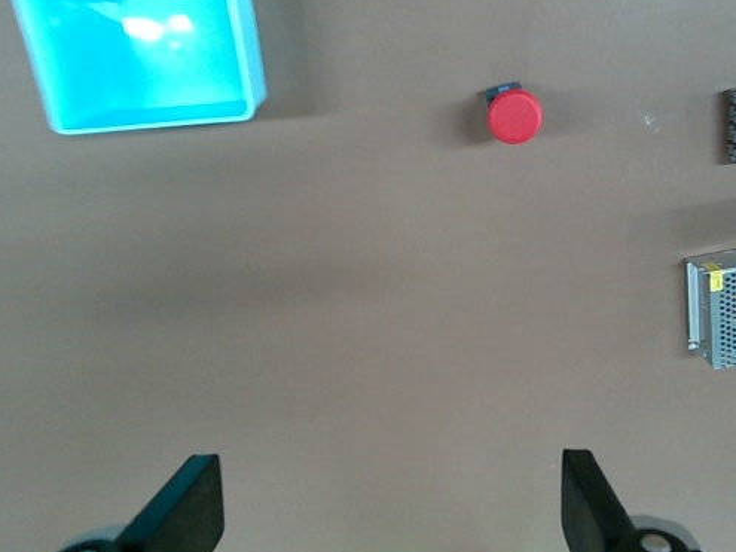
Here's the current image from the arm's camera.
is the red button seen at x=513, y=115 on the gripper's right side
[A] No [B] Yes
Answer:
[B] Yes
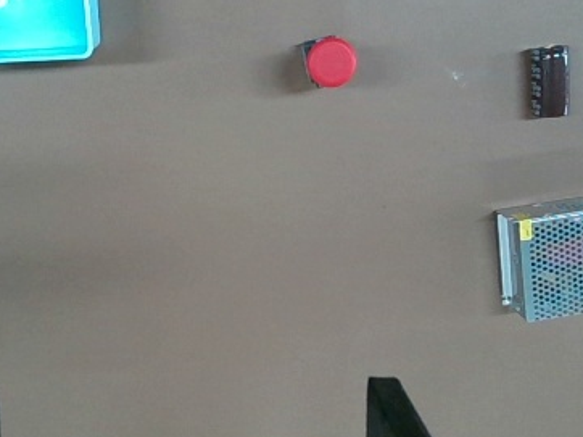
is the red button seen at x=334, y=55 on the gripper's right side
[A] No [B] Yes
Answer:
[B] Yes
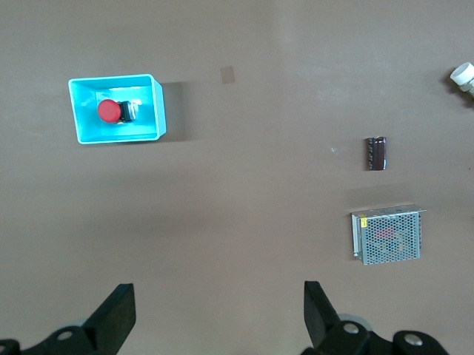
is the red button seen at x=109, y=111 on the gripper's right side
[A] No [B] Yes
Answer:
[A] No
